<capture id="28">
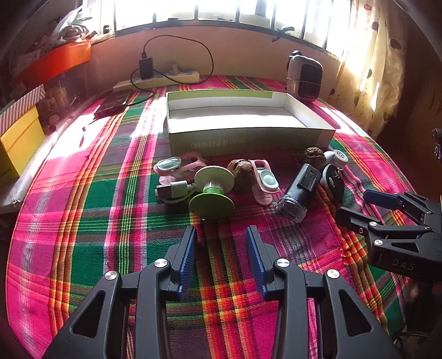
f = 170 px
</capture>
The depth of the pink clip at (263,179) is 0.143 m.
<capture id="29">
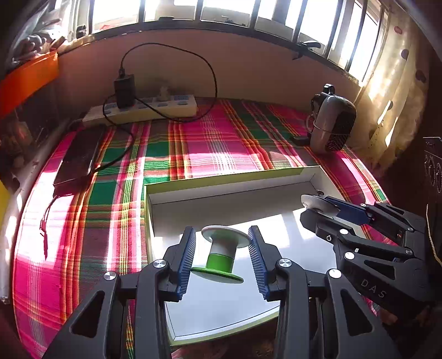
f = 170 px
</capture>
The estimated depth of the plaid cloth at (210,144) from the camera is 0.277 m.
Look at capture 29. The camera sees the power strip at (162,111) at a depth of 0.302 m.
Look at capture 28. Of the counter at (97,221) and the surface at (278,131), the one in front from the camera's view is the counter at (97,221).
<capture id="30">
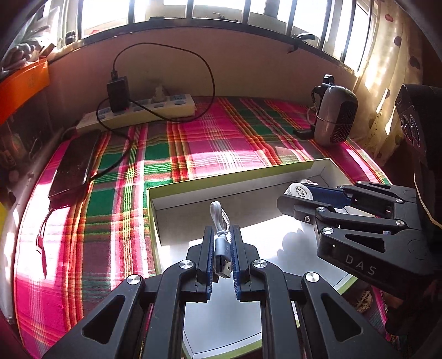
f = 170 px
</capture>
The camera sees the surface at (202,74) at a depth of 0.359 m.
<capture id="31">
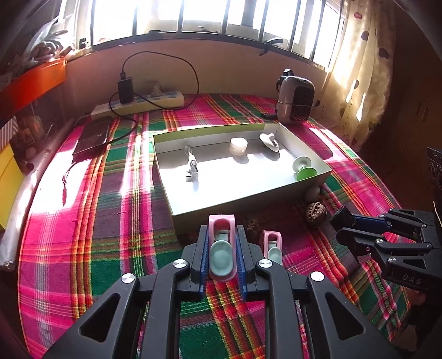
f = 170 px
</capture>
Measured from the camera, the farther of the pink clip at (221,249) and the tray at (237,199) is the tray.
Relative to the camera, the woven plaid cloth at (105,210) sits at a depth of 0.172 m.
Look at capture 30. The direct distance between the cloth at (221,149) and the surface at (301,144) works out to 0.163 m.
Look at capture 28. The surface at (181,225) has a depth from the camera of 0.132 m.
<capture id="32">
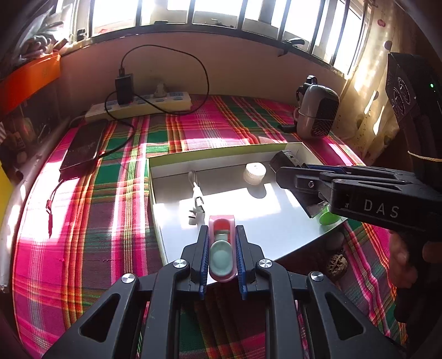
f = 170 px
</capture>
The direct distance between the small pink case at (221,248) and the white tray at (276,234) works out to 0.098 m.
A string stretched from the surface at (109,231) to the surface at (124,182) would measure 0.071 m.
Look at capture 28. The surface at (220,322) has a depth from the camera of 0.085 m.
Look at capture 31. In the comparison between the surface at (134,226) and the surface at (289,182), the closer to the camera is the surface at (134,226).
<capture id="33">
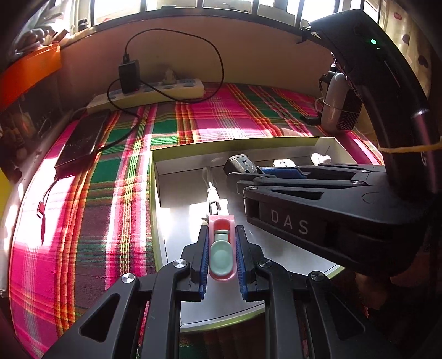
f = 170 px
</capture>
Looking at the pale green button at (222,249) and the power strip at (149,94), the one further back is the power strip.
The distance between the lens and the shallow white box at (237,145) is 0.170 m.
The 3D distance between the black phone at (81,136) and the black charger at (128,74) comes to 0.156 m.
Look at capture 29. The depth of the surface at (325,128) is 0.267 m.
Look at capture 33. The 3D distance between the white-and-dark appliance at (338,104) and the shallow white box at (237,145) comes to 0.237 m.
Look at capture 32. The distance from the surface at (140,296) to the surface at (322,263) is 0.187 m.
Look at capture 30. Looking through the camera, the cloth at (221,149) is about 0.249 m away.
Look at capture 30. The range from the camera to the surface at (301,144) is 0.295 m.
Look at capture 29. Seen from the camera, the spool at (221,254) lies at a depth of 0.097 m.
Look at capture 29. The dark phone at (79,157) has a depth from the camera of 0.197 m.
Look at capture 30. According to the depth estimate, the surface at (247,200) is 0.188 m from the camera.
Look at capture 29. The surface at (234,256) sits 0.100 m from the camera.
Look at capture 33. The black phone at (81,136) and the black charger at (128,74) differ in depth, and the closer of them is the black phone.
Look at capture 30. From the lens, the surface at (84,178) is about 0.167 m away.
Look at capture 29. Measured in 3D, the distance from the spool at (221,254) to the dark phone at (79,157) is 0.262 m.
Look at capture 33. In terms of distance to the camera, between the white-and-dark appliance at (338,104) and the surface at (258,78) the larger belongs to the surface at (258,78).
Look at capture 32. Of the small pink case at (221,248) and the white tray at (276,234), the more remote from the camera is the white tray.
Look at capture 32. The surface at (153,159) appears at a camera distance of 0.186 m.
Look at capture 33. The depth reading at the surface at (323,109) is 0.267 m.
